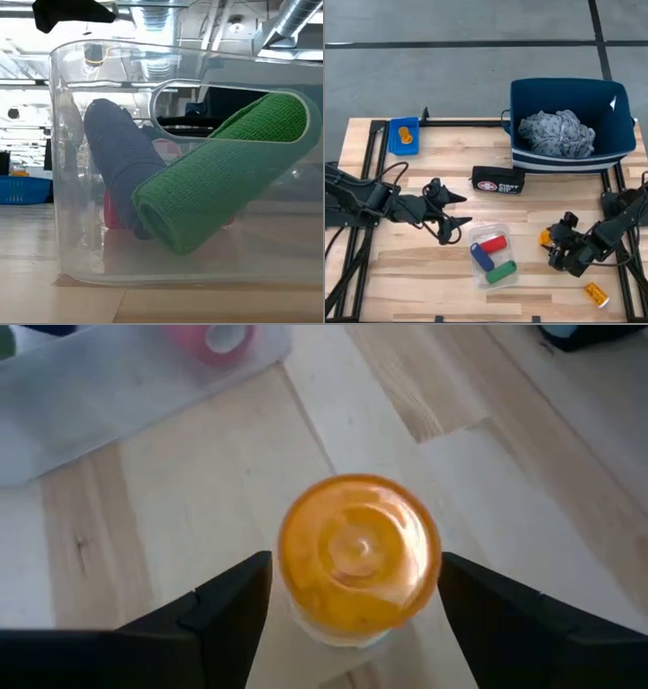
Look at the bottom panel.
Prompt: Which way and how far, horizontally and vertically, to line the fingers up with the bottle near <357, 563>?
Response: left by 0.1 centimetres / up by 0.8 centimetres

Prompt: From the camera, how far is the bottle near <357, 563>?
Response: 9.4 centimetres

